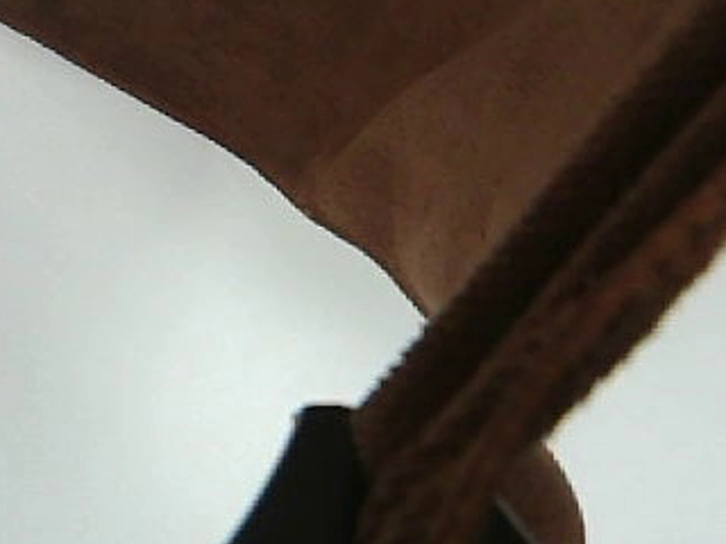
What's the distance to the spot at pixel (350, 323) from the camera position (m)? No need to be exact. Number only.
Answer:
0.40
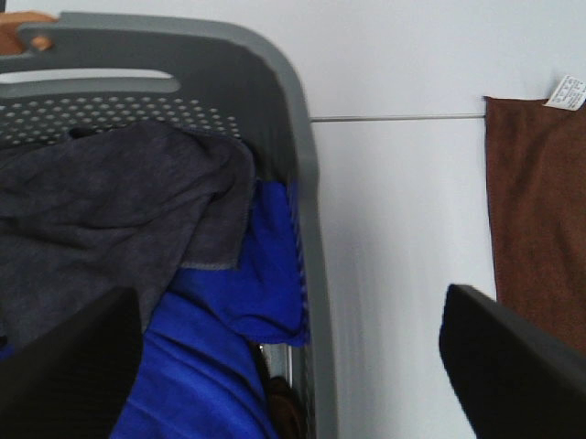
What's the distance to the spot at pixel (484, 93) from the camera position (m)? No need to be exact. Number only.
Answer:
0.43
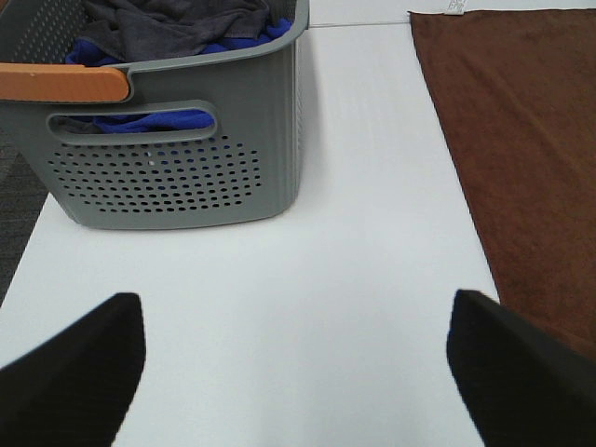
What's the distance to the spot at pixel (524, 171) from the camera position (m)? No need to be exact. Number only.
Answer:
0.48
